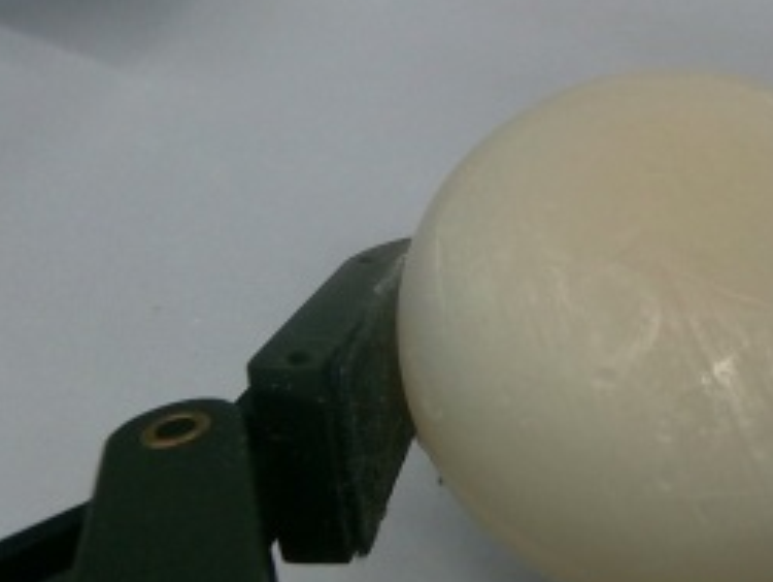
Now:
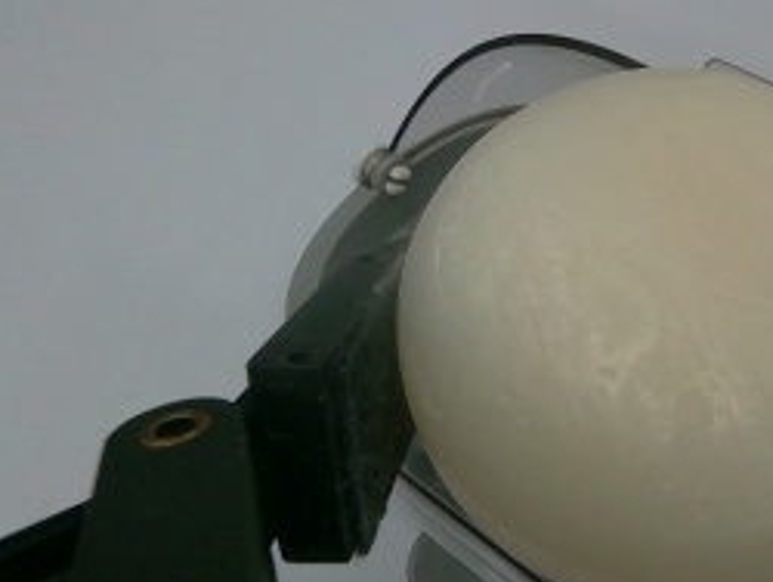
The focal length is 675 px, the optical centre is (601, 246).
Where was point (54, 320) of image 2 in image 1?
out of view
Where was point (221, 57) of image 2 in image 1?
out of view
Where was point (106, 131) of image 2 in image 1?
out of view
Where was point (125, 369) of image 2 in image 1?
out of view
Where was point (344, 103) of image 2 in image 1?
out of view
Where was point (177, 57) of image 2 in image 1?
out of view
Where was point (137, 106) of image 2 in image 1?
out of view
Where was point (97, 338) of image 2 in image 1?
out of view
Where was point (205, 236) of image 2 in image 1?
out of view
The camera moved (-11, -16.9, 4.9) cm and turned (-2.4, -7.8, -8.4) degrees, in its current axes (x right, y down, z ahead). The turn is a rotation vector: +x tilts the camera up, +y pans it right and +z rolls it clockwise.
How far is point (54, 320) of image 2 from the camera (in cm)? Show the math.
In image 1: out of view, so can't triangulate
Depth ~ 19.5 cm
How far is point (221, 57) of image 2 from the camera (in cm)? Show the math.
In image 1: out of view, so can't triangulate
Depth ~ 22.8 cm
